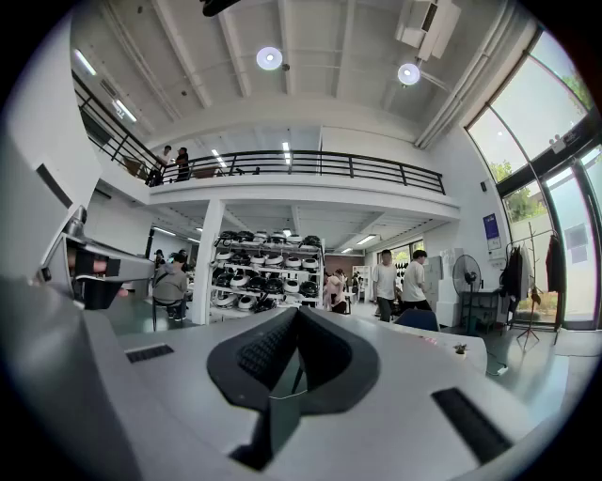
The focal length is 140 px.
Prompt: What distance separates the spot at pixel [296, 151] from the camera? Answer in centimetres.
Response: 298.2 centimetres

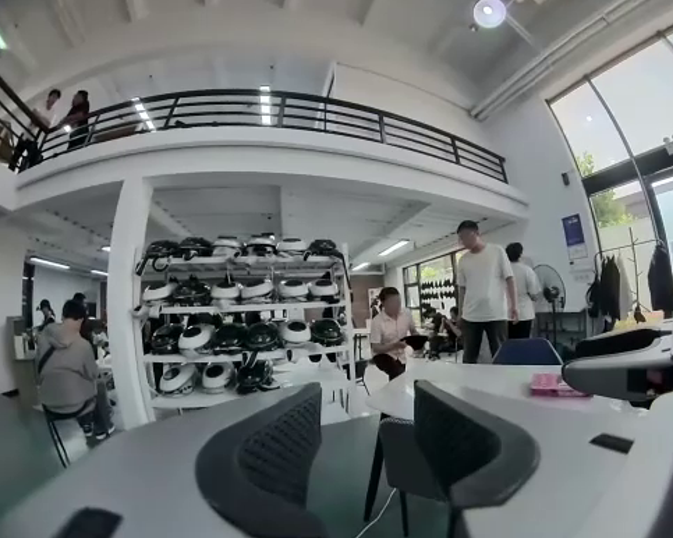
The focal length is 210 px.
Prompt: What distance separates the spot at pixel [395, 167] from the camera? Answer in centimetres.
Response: 228.2 centimetres

